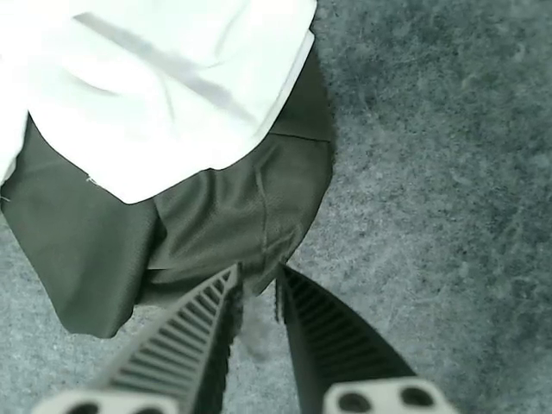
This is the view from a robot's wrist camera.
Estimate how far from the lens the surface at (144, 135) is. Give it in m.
0.161 m.
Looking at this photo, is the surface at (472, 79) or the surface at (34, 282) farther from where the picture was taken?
The surface at (34, 282).
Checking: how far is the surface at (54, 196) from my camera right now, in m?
0.200 m.
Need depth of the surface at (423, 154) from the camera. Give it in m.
0.204 m.
